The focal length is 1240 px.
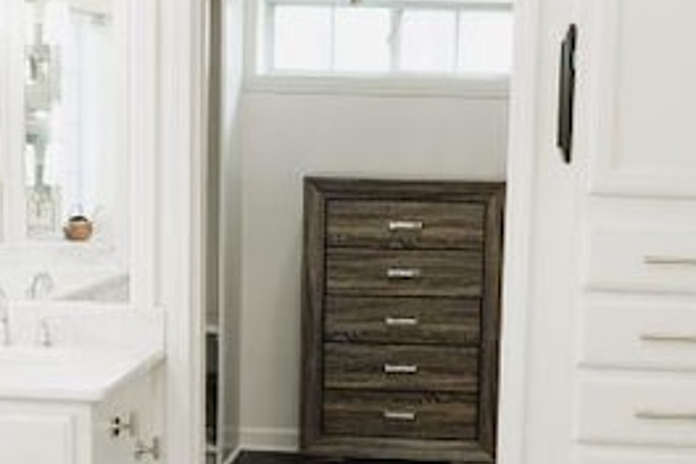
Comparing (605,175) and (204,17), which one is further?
(204,17)

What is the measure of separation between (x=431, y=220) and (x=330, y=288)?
0.51m

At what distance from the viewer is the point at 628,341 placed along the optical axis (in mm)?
2713

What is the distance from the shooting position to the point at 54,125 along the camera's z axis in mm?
3403

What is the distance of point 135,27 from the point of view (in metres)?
3.22

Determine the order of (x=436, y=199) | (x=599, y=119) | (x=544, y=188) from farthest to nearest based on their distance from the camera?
1. (x=436, y=199)
2. (x=544, y=188)
3. (x=599, y=119)

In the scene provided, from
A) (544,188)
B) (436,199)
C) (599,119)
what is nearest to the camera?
(599,119)

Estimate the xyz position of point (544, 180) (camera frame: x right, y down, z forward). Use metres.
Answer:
(0.50, -0.13, 3.16)

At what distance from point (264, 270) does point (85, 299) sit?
2.30 m

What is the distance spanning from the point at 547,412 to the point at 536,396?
49 mm

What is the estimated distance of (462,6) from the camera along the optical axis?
18.5 feet

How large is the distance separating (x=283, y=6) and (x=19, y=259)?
8.58 feet

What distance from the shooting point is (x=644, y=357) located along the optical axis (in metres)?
2.71

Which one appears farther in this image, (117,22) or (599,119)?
(117,22)

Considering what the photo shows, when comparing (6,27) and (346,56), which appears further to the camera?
(346,56)

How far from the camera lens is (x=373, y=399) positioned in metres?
5.17

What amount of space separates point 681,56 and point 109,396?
1487 mm

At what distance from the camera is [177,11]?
321 cm

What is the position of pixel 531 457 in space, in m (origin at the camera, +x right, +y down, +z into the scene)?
(0.48, 0.59, 3.20)

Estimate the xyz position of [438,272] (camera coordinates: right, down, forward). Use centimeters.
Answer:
(38, 17, 512)

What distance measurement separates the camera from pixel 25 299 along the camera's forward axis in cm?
336

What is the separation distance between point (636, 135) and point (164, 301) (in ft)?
4.30

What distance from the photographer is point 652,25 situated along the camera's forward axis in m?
2.66
